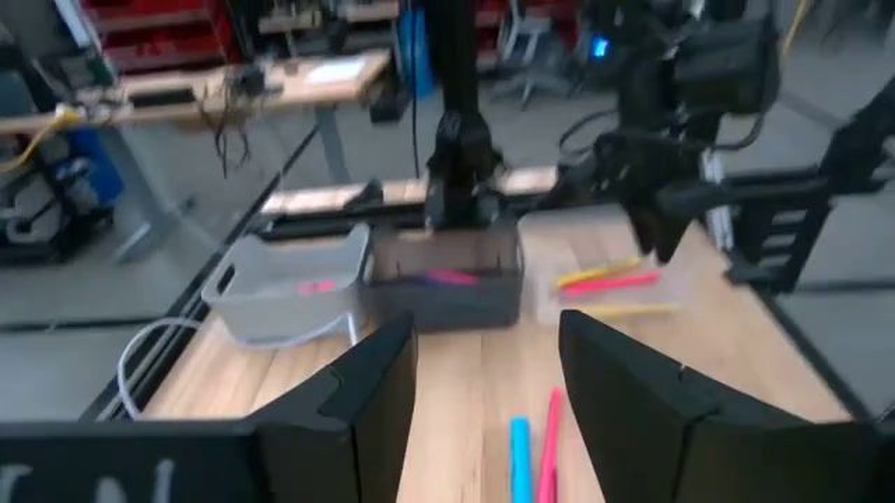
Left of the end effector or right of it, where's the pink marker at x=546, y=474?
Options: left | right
right
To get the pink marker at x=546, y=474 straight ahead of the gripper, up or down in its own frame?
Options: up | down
down
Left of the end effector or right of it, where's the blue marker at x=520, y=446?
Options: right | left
right
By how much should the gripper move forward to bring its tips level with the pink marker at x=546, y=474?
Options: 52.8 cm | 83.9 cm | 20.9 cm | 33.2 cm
20.9 cm
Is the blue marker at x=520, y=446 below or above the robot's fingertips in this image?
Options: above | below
below
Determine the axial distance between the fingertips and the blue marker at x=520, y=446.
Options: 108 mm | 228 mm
228 mm
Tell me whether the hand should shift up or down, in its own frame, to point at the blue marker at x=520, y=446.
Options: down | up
down
